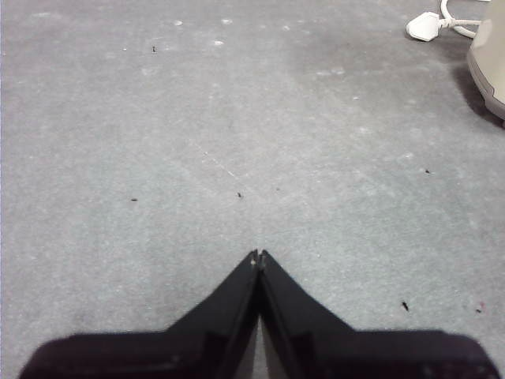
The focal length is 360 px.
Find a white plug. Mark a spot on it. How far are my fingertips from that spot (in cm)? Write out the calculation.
Where the fingertips would meet: pixel (261, 276), depth ≈ 12.3 cm
White plug: pixel (423, 28), depth ≈ 44.5 cm
Ahead = object depth − fingertip depth = 44.5 − 12.3 = 32.2 cm
Right of the fingertips ≈ 20.3 cm
Down from the fingertips ≈ -23.0 cm
Distance = √(ahead² + right² + down²) = √(32.2² + 20.3² + (-23.0)²) = 44.5 cm
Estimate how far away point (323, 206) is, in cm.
24.4
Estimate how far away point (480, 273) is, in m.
0.210
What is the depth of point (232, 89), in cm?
35.2
